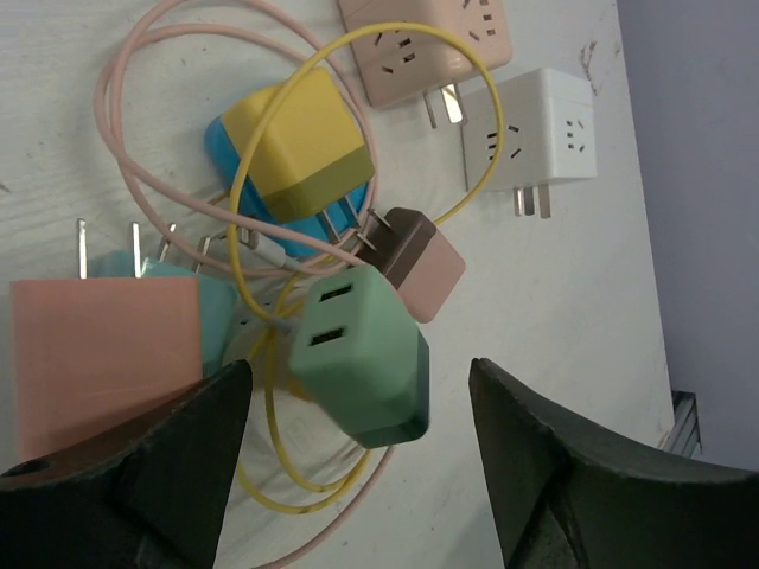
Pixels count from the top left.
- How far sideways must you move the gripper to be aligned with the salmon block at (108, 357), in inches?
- For the salmon block at (108, 357): 2.3in to the left.
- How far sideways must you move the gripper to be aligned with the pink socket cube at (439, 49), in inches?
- For the pink socket cube at (439, 49): 1.2in to the right.
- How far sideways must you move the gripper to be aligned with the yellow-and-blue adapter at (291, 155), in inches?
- For the yellow-and-blue adapter at (291, 155): 0.9in to the left.
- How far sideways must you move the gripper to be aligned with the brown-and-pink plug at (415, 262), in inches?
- For the brown-and-pink plug at (415, 262): 0.9in to the right.
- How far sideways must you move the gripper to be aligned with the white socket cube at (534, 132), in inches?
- For the white socket cube at (534, 132): 3.5in to the right.
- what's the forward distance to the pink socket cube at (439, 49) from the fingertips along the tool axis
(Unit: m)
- I'd say 0.122m.
